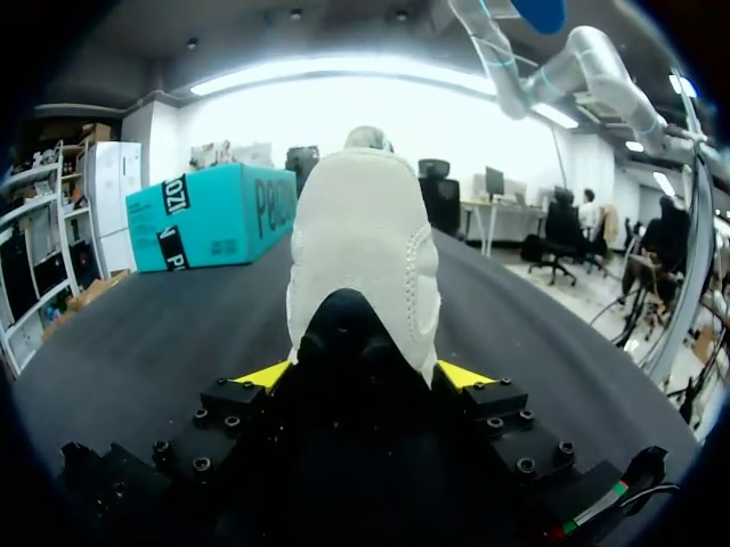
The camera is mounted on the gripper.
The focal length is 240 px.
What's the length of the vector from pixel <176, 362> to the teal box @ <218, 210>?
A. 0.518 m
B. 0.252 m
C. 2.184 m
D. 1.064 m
B

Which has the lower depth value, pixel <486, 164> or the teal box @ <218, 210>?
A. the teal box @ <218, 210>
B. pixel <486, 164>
A

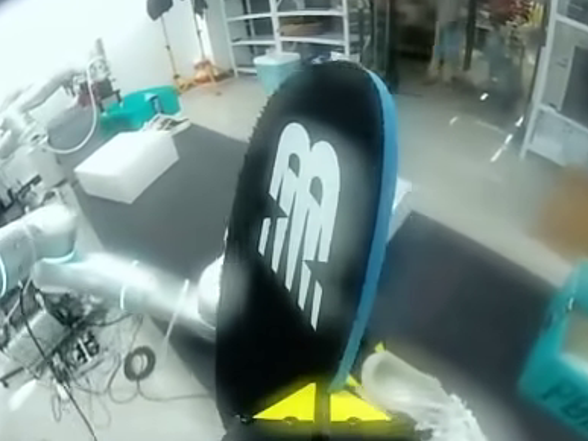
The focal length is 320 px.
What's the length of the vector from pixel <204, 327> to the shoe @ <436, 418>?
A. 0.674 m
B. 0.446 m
B

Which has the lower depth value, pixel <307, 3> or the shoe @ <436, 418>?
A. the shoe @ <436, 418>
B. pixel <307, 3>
A

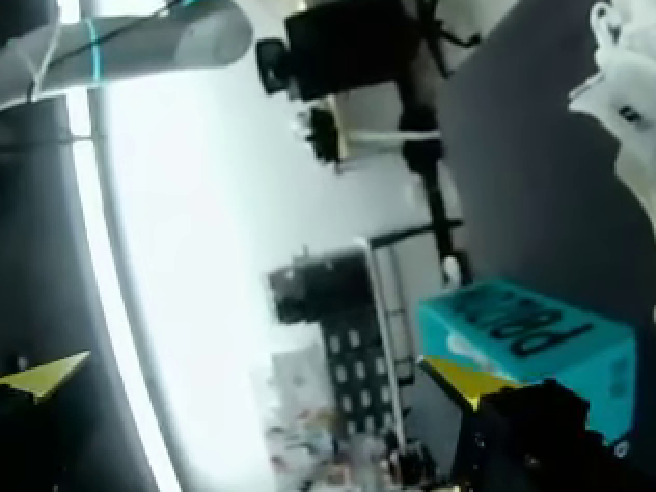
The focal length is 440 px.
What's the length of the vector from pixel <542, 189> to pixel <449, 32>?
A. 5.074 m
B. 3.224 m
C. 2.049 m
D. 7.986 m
C

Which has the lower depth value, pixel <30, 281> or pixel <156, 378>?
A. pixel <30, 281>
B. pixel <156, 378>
A

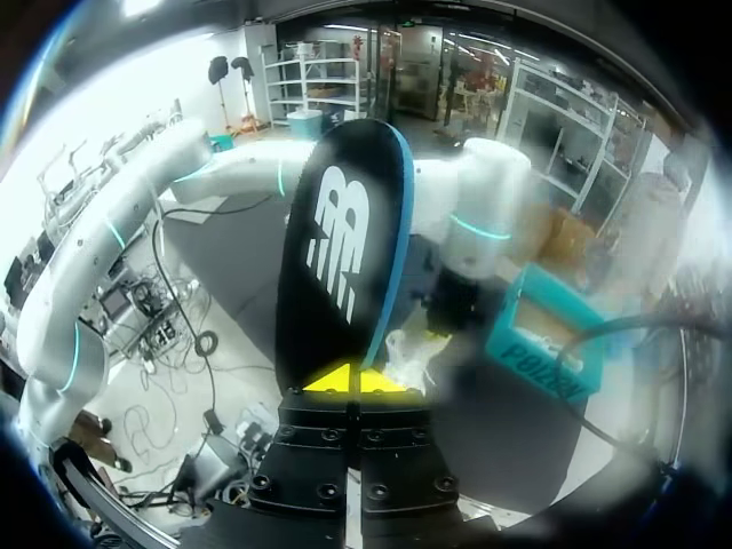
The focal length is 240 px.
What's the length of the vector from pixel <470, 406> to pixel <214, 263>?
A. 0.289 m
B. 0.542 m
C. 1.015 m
C

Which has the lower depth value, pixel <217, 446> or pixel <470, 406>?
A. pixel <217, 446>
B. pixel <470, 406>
B

